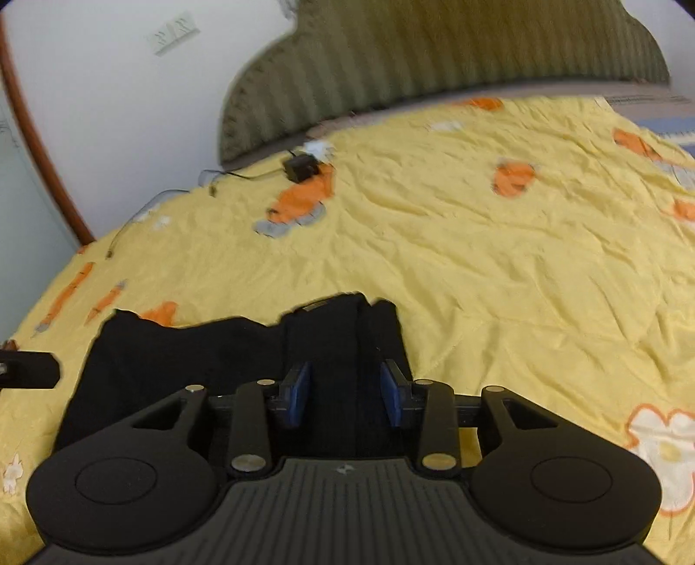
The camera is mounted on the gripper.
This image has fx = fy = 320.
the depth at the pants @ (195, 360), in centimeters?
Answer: 18.2 cm.
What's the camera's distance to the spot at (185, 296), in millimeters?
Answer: 329 mm.
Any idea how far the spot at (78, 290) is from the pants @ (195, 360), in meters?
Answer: 0.583 m.
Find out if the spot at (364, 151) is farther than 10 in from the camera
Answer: Yes.
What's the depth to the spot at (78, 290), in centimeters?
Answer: 51.7 cm.
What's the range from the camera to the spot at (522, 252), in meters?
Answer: 0.220 m.
